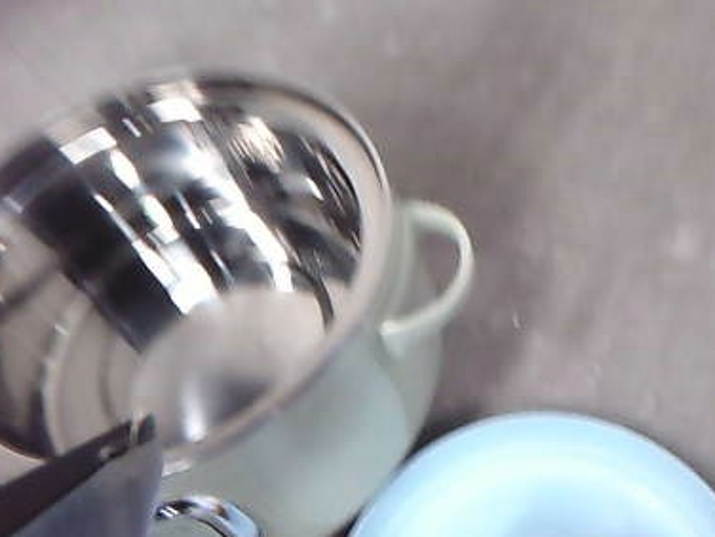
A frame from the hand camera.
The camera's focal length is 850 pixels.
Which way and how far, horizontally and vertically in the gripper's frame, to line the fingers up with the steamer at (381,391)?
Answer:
Left 3.1 centimetres and down 12.1 centimetres.
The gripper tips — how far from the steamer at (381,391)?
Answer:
26.3 centimetres.
